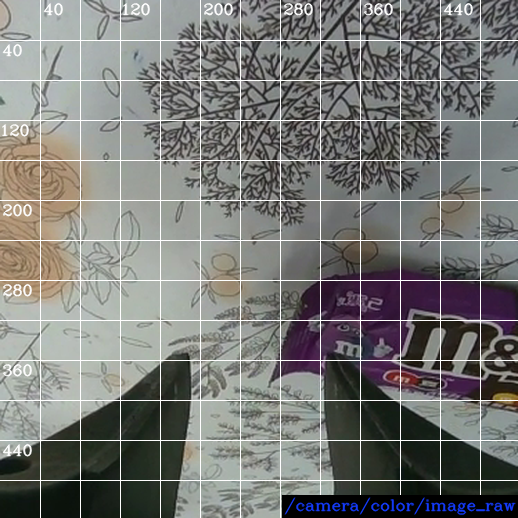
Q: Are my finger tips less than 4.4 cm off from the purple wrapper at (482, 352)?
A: No
